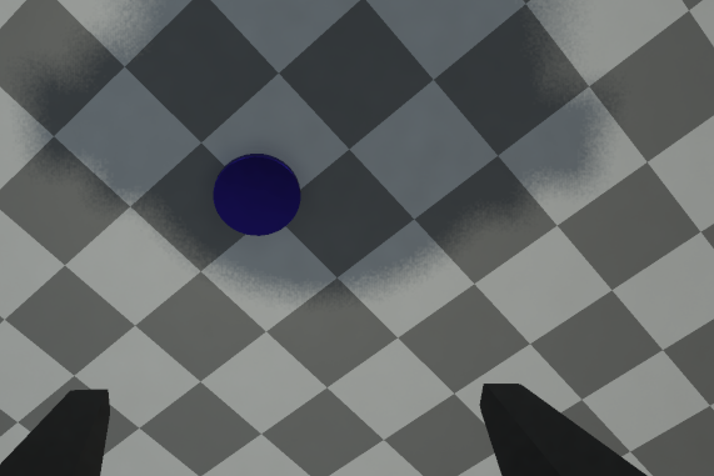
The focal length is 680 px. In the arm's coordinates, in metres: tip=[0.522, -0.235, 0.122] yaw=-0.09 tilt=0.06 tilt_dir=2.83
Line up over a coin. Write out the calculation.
Coin: at (256, 194)
Going straight down, the gripper lands at: (291, 232)
Offset right in the image ≈ -0.008 m
Offset up in the image ≈ 0.011 m
Image right, in the arm's axes = (cos(yaw), sin(yaw)) = (cos(-0.09), sin(-0.09)) = (0.996, -0.090)
Image up, in the arm's axes = (-sin(yaw), cos(yaw)) = (0.090, 0.996)
Move = offset right × image right + offset up × image up = -0.008 × (0.996, -0.090) + 0.011 × (0.090, 0.996) = (-0.007, 0.012) m
Target = tip + move = (0.522, -0.235) + (-0.007, 0.012) = (0.515, -0.223) m
Distance to move = √((-0.007)² + 0.012²) = 0.014 m
Lined up to begin with (within 0.02 m)? 0.014 < 0.02, so yes
